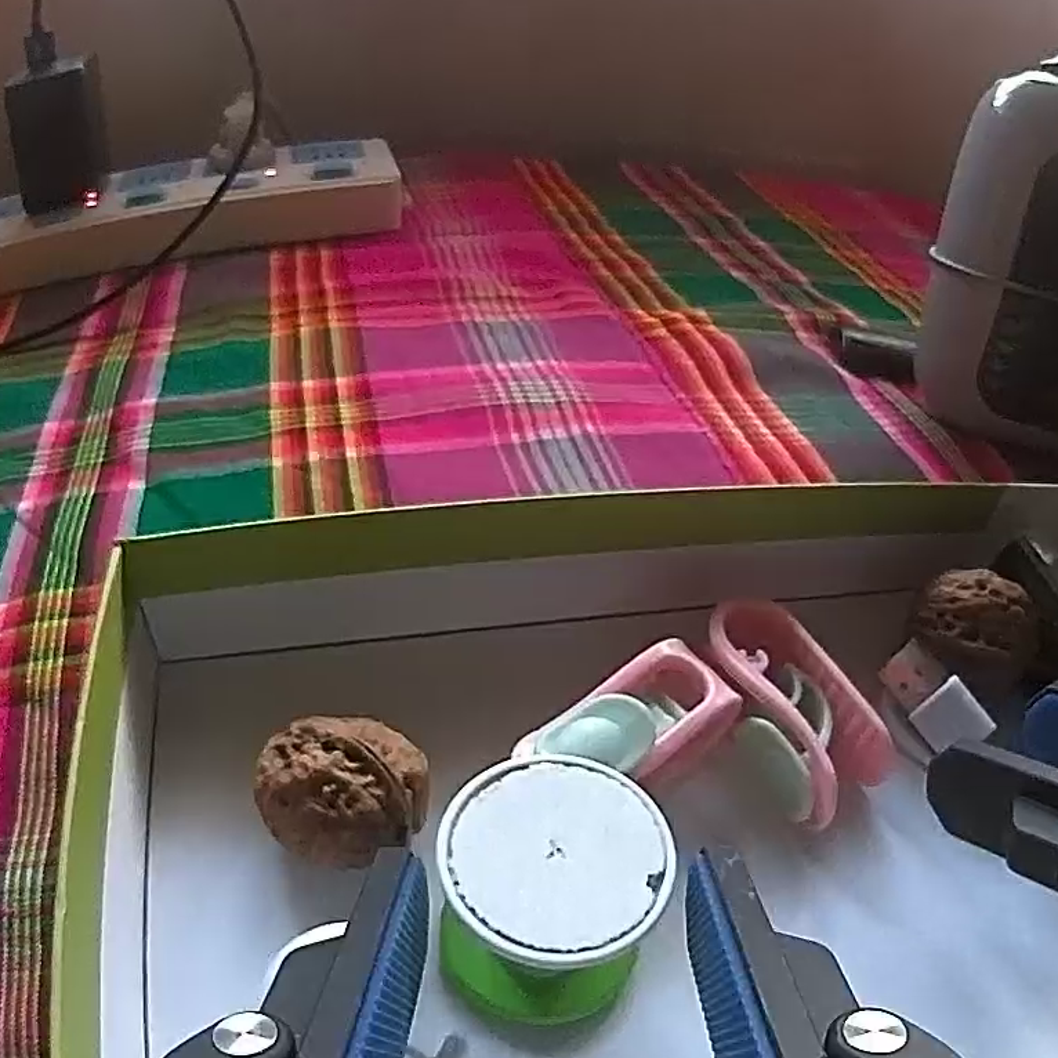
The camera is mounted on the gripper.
the white lid at [558, 863], width
Report lengths in cm. Reply in plain English.
A gripper closing on the white lid at [558, 863] needs an opening of about 3.3 centimeters.

Compute the depth of the power strip at [344, 184] in camera coordinates. Report lengths in cm. Reply in plain English.
Looking through the camera, the power strip at [344, 184] is about 31.3 centimeters away.

How far off is the white lid at [558, 863] from whoever took this picture? Report lengths in cm. Reply in plain English.
The scene depth at the white lid at [558, 863] is 11.6 centimeters.

